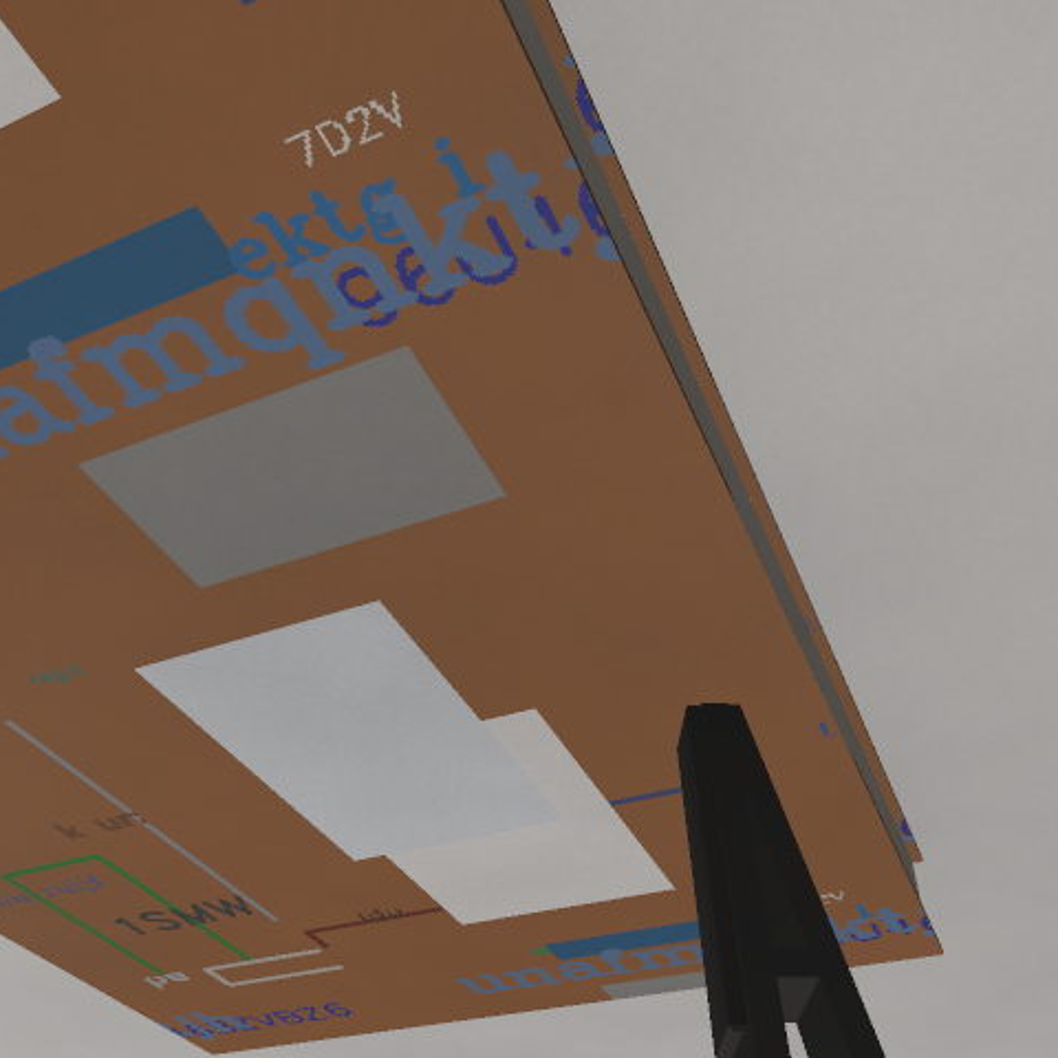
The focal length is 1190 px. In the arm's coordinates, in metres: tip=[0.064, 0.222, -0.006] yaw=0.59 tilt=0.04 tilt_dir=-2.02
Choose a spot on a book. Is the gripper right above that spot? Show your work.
Book: pixel (276, 514)
Where the gripper would land: (270, 633)
Offset right in the picture ≈ 0.003 m
Offset up in the picture ≈ 0.019 m
Picture right, in the arm's axes = (cos(yaw), sin(yaw)) = (cos(0.59), sin(0.59)) = (0.831, 0.556)
Picture up, in the arm's axes = (-sin(yaw), cos(yaw)) = (-0.556, 0.831)
Move = offset right × picture right + offset up × picture up = 0.003 × (0.831, 0.556) + 0.019 × (-0.556, 0.831) = (-0.008, 0.017) m
New position = tip + move = (0.064, 0.222) + (-0.008, 0.017) = (0.056, 0.239) m
Length of the move = √((-0.008)² + 0.017²) = 0.019 m
Lined up (within 0.02 m)? 0.019 < 0.02, so yes
